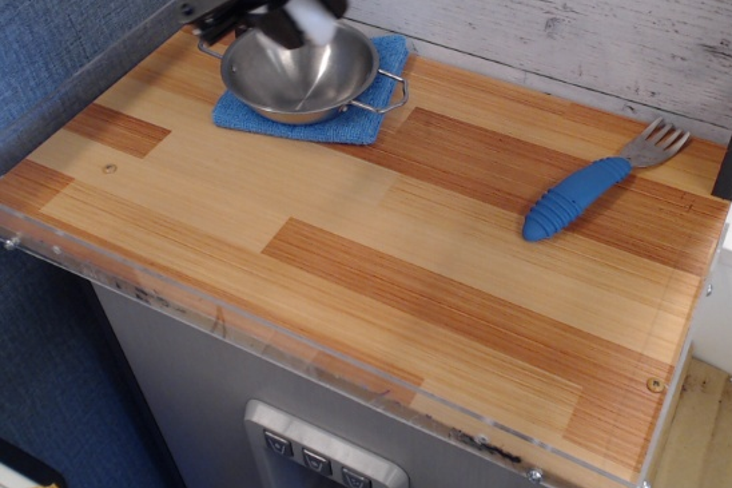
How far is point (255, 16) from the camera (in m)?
0.385
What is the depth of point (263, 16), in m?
0.387
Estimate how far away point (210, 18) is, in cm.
39.1
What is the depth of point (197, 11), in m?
0.372
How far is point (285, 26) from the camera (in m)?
0.405
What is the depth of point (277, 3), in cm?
38.7
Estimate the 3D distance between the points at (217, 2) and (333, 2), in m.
0.066
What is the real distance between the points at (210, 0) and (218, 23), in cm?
1.8
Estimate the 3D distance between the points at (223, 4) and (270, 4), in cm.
2.4
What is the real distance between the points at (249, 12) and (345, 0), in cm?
5.8
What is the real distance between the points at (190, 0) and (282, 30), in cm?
5.0
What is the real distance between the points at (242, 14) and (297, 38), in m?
0.038
